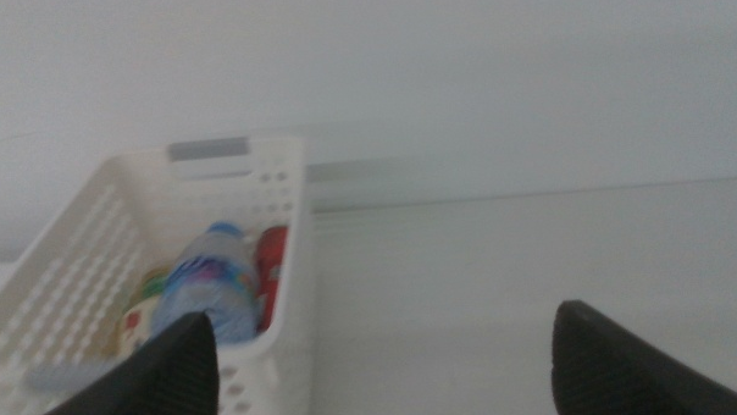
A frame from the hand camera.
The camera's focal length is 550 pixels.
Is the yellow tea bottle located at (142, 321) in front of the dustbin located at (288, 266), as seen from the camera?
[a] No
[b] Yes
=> [a]
